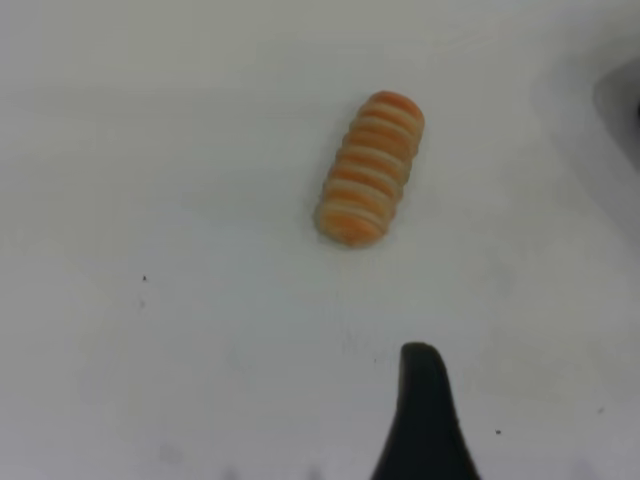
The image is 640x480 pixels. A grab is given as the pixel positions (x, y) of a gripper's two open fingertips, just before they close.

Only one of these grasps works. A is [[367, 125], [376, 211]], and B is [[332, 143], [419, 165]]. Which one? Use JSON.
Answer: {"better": "B", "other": "too_narrow"}

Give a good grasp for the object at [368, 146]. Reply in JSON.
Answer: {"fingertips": [[323, 156], [416, 188]]}

